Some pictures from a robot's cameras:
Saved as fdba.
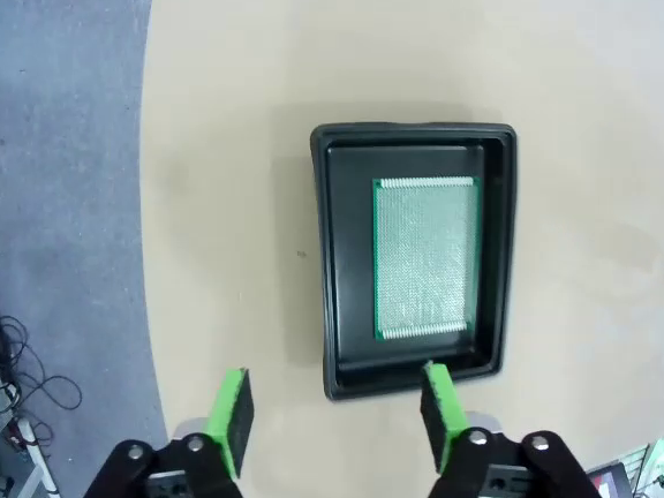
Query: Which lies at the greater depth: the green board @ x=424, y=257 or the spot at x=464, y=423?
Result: the green board @ x=424, y=257
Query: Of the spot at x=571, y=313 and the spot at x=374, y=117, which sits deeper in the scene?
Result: the spot at x=571, y=313
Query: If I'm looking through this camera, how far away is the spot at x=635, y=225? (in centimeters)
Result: 32.0 centimetres
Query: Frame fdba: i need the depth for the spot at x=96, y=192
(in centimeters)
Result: 104.7 centimetres
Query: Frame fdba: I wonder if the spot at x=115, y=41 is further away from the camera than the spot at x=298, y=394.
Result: yes
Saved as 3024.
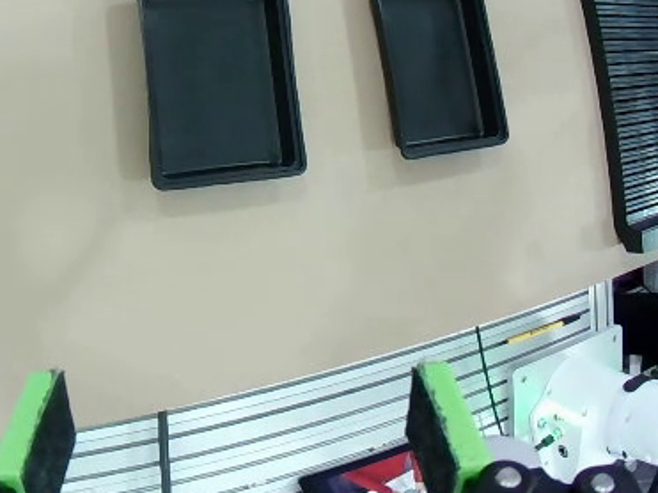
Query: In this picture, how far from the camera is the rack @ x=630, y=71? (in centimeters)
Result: 76.5 centimetres
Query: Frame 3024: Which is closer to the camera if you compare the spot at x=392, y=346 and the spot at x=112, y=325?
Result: the spot at x=112, y=325
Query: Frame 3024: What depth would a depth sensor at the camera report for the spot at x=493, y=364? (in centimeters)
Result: 88.3 centimetres
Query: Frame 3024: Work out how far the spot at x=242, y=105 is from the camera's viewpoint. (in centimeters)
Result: 56.5 centimetres
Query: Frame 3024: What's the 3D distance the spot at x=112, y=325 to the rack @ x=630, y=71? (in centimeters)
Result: 70.0 centimetres
